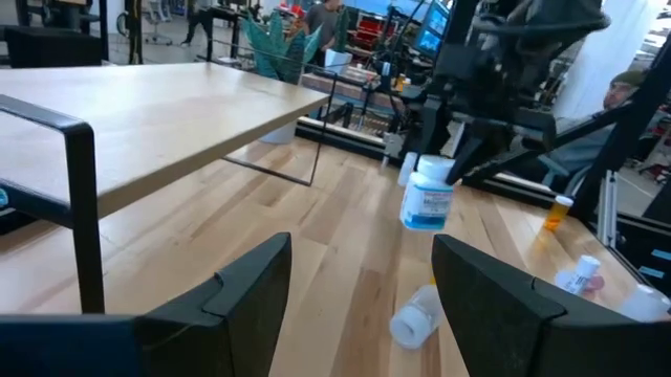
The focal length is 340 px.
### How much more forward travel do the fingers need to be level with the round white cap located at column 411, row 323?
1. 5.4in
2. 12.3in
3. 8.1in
1. 5.4in

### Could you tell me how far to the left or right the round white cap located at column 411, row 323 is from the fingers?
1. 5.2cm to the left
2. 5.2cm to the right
2. 5.2cm to the right

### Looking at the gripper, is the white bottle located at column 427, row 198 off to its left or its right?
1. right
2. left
1. right

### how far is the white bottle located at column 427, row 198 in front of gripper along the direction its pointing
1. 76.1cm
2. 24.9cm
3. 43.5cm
2. 24.9cm

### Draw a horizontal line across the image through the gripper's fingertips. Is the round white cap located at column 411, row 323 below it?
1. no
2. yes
2. yes

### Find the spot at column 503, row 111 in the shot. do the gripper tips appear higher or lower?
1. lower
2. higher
1. lower

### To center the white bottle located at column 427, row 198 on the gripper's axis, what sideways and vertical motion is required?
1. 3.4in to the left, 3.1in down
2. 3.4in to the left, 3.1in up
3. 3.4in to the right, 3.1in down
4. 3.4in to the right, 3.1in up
3. 3.4in to the right, 3.1in down

